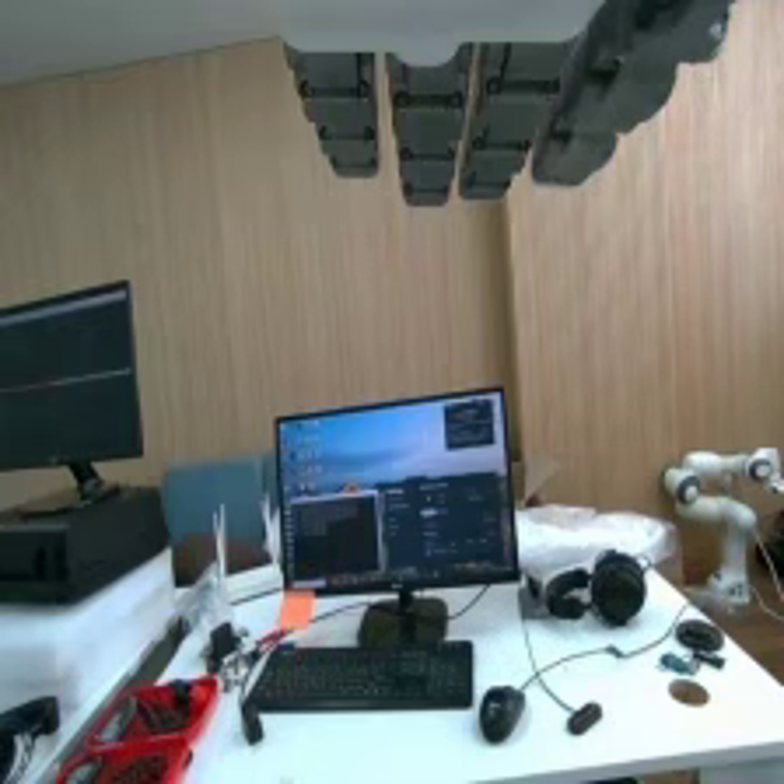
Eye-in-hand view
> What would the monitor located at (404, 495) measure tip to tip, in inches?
20.7 inches
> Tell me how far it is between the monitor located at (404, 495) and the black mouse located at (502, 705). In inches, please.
15.7 inches
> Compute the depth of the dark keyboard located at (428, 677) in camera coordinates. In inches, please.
36.0 inches
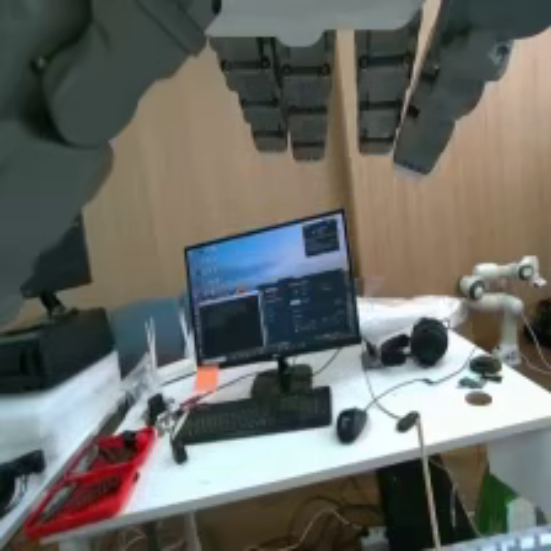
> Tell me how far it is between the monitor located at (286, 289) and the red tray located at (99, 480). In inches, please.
25.2 inches
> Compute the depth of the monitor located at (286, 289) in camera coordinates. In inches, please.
42.8 inches
